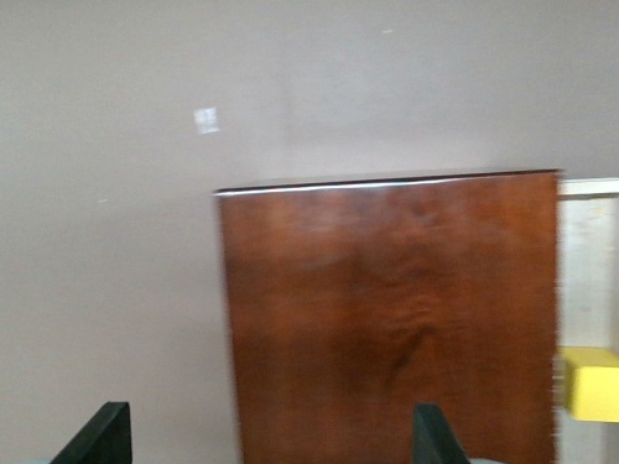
[request] What is the remaining forward travel for the fingers to reach the yellow block (mm)? Roughly is fine.
[reply] 231 millimetres
[request] sideways move needed to align with the yellow block (mm)? Roughly is fine.
[reply] Right: 263 millimetres
